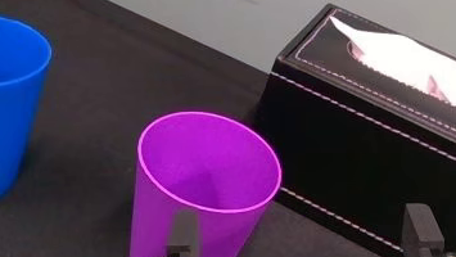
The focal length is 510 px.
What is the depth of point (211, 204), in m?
0.26
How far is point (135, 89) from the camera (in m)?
0.38
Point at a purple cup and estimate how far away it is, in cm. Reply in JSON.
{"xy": [206, 165], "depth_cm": 25.7}
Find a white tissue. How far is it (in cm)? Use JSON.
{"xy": [397, 57], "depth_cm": 33.0}
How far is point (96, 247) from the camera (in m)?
0.26
